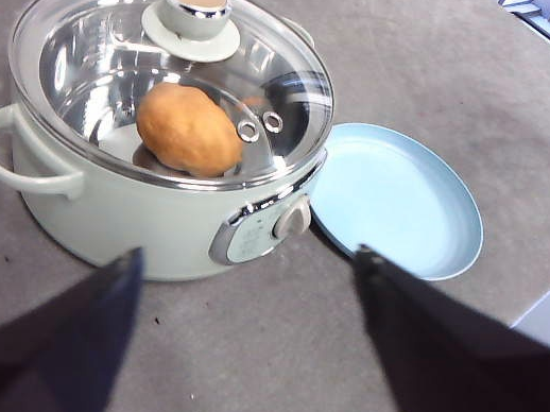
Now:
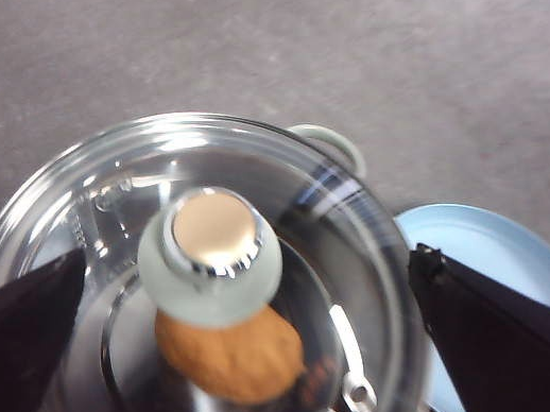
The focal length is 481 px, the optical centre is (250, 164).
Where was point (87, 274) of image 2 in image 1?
[91, 77]
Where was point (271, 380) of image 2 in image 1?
[216, 153]
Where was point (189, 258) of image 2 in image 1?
[177, 7]
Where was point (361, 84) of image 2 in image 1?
[334, 46]
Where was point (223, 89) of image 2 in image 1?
hidden
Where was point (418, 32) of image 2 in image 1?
[390, 25]
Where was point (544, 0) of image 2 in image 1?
[501, 29]
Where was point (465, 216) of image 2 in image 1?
[394, 141]
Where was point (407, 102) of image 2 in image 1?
[368, 66]
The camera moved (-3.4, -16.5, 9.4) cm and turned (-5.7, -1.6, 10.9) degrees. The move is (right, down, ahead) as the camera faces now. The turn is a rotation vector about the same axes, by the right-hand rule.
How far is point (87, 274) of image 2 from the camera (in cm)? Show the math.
Same point in image 1: (91, 77)
Lens distortion: small
Corrected for the turn = (91, 77) rotated by (5.7, 1.6, -10.9) degrees = (84, 59)
Shift in y = 59 - 274 = -215 px
Pixels from centre = 59 - 164 = -105 px
Depth = (focal length × move down - pixels from centre × move ahead) / shift = (481 × (-16.5) - (-105) × 9.4) / (-215) = (-7936.5 - (-987)) / (-215) = -6949.5 / (-215) = 32.3 cm
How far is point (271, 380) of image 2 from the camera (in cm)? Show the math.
Same point in image 1: (216, 153)
Lens distortion: small
Corrected for the turn = (216, 153) rotated by (5.7, 1.6, -10.9) degrees = (223, 111)
Shift in y = 111 - 380 = -269 px
Pixels from centre = 111 - 164 = -53 px
Depth = (focal length × move down - pixels from centre × move ahead) / shift = (481 × (-16.5) - (-53) × 9.4) / (-269) = (-7936.5 - (-498.2)) / (-269) = -7438.3 / (-269) = 27.7 cm
